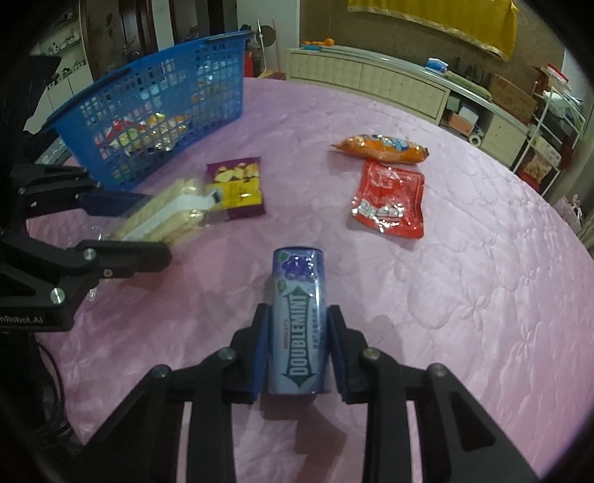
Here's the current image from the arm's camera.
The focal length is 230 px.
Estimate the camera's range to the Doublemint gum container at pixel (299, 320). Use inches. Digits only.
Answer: 4.0
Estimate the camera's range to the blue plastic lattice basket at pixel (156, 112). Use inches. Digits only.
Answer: 6.3
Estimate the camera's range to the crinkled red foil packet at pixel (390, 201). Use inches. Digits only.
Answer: 6.7
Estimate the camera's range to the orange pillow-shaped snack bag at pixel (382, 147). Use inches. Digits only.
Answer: 7.7
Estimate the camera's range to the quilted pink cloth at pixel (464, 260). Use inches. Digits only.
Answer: 5.8
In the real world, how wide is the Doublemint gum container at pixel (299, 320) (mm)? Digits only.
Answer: 26
